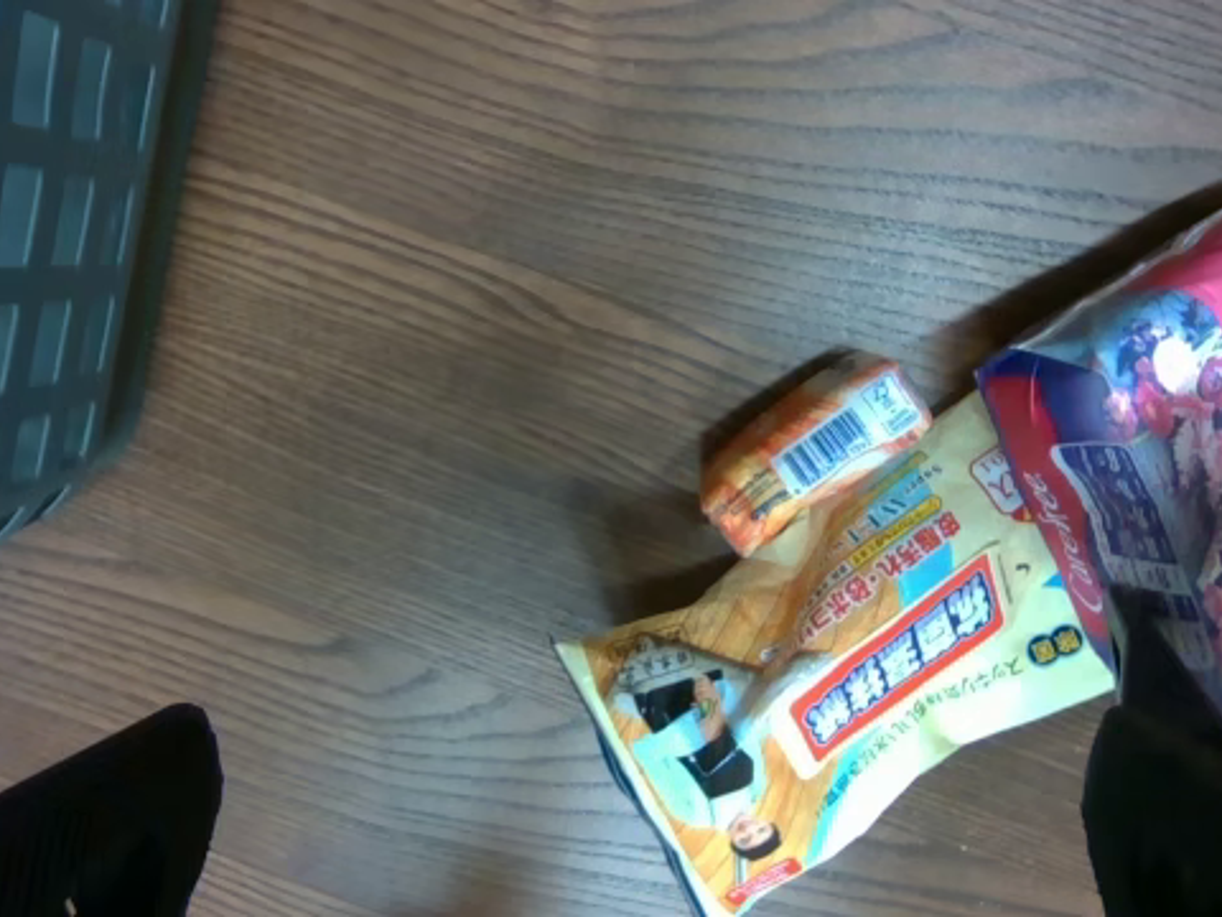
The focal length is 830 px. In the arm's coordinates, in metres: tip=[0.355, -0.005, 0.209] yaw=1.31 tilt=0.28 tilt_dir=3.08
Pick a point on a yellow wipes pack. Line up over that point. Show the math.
Yellow wipes pack: pixel (884, 640)
Spot straight below the gripper: (670, 447)
Offset right in the image ≈ 0.072 m
Offset up in the image ≈ -0.055 m
Image right, in the arm's axes = (cos(yaw), sin(yaw)) = (cos(1.31), sin(1.31)) = (0.258, 0.966)
Image up, in the arm's axes = (-sin(yaw), cos(yaw)) = (-0.966, 0.258)
Move = offset right × image right + offset up × image up = 0.072 × (0.258, 0.966) + (-0.055) × (-0.966, 0.258) = (0.072, 0.055) m
Goal = tip + move = (0.355, -0.005) + (0.072, 0.055) = (0.427, 0.050) m
Distance to move = √(0.072² + 0.055²) = 0.091 m
Lined up to begin with (within 0.02 m)? 0.091 ≥ 0.02, so no
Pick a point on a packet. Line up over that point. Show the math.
Packet: pixel (1202, 406)
Spot straight below the gripper: (670, 447)
Offset right in the image ≈ 0.142 m
Offset up in the image ≈ 0.027 m
Image right, in the arm's axes = (cos(yaw), sin(yaw)) = (cos(1.31), sin(1.31)) = (0.258, 0.966)
Image up, in the arm's axes = (-sin(yaw), cos(yaw)) = (-0.966, 0.258)
Move = offset right × image right + offset up × image up = 0.142 × (0.258, 0.966) + 0.027 × (-0.966, 0.258) = (0.011, 0.144) m
Goal = tip + move = (0.355, -0.005) + (0.011, 0.144) = (0.366, 0.139) m
Distance to move = √(0.011² + 0.144²) = 0.144 m
Lined up to begin with (within 0.02 m)? 0.144 ≥ 0.02, so no
